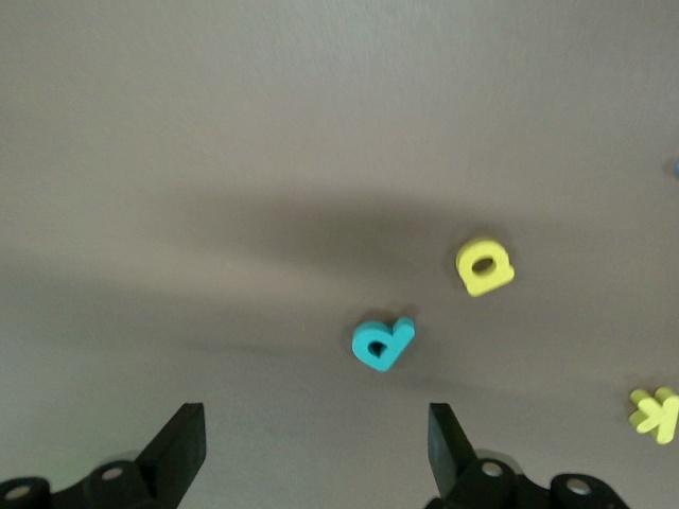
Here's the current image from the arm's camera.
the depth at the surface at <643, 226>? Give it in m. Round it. 0.20
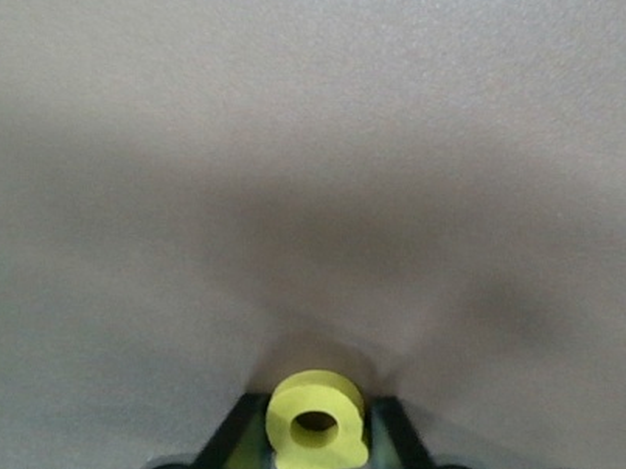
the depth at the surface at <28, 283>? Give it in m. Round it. 0.15
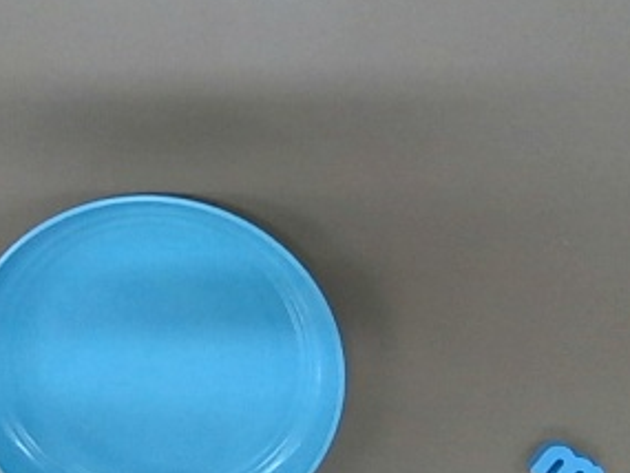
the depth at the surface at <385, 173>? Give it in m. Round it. 0.44
